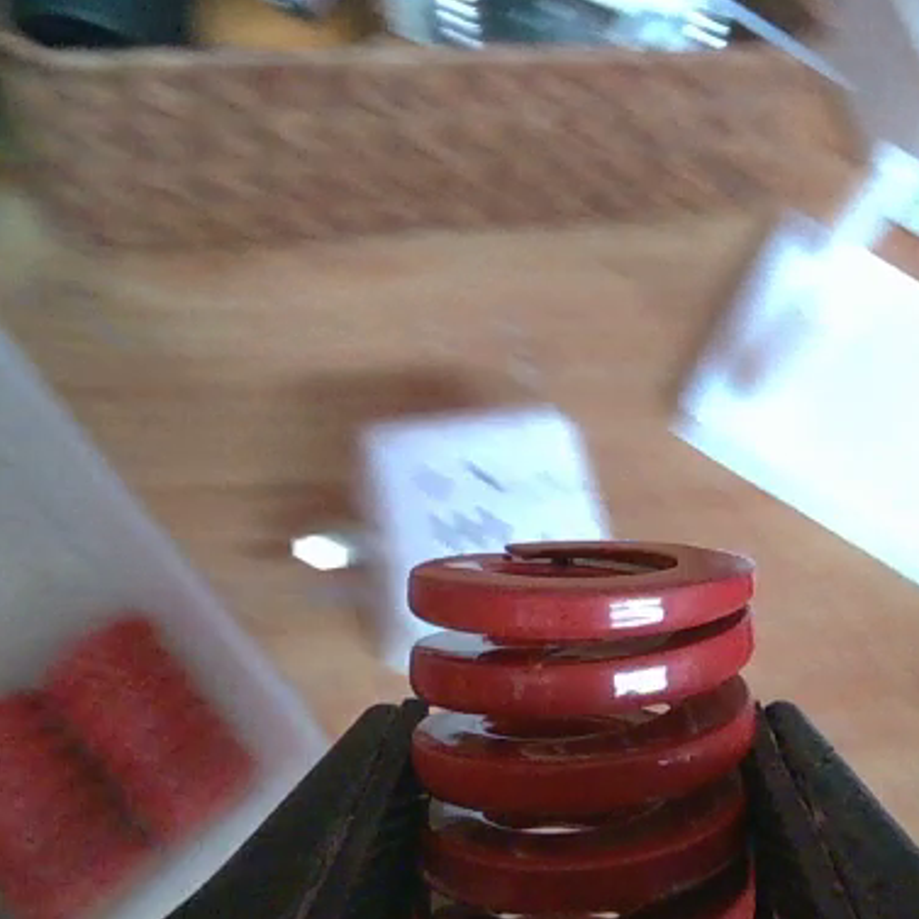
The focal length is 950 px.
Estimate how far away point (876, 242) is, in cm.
42.0
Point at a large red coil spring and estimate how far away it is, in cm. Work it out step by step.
Pixel: (581, 610)
Edges: (415, 764), (737, 764)
Apparent size = 737 - 415 = 322 px
True size ≈ 2.4 cm
Depth = focal length * true size / apparent size = 950 * 2.4 / 322 = 7.1 cm
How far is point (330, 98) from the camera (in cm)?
27.9
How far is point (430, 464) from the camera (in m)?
0.248
